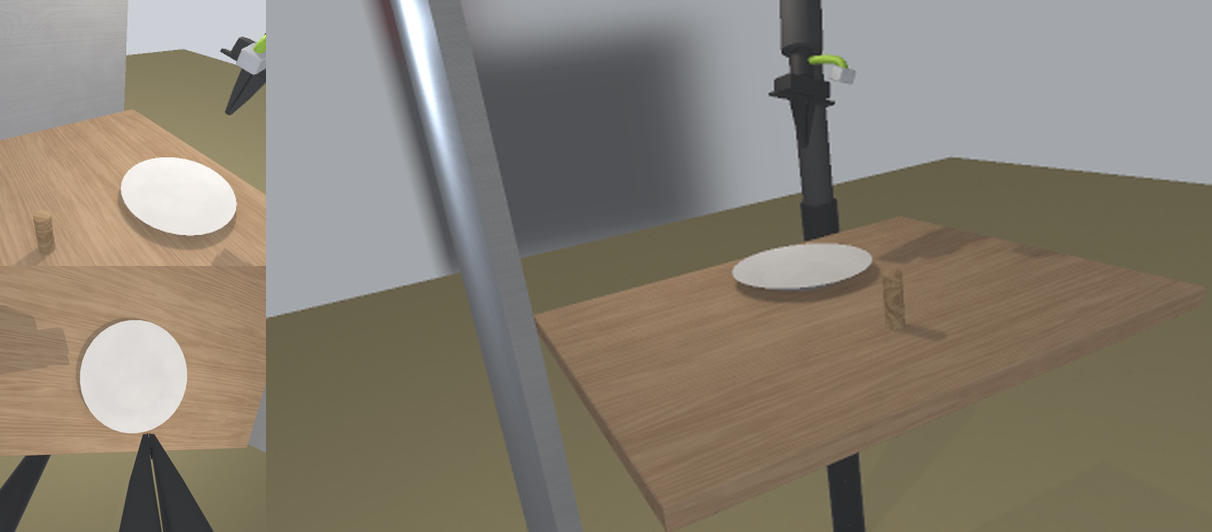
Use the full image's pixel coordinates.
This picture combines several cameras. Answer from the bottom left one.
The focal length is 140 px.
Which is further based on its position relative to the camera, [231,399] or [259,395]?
[259,395]

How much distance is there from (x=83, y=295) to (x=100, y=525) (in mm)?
2044

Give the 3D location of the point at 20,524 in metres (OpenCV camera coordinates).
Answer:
(-1.028, 1.150, 1.286)

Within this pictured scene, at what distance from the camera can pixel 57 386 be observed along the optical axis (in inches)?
11.17

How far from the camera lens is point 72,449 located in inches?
12.52

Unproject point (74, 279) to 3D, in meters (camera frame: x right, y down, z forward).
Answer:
(-0.106, -0.218, 0.256)

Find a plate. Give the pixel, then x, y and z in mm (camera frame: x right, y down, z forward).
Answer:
(133, 376), at (2, -51, 319)

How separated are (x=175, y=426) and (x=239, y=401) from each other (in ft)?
0.755

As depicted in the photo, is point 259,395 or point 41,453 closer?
point 41,453

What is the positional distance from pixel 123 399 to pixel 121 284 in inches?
9.16

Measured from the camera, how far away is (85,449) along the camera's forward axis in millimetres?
327

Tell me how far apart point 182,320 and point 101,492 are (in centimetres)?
166.4

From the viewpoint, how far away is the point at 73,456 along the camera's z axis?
129.5cm

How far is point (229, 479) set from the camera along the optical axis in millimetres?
1991

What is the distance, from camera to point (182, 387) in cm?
34.1

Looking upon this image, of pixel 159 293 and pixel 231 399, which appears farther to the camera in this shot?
pixel 231 399

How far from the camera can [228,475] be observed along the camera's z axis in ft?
6.463

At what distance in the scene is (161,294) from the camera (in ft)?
0.995
